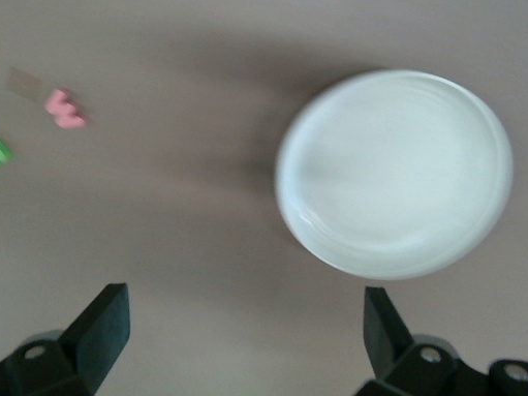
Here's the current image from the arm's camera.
### How far is the pale round plate at <394, 163> from the end of the gripper fingers in cm? Round it. Just the number.
24

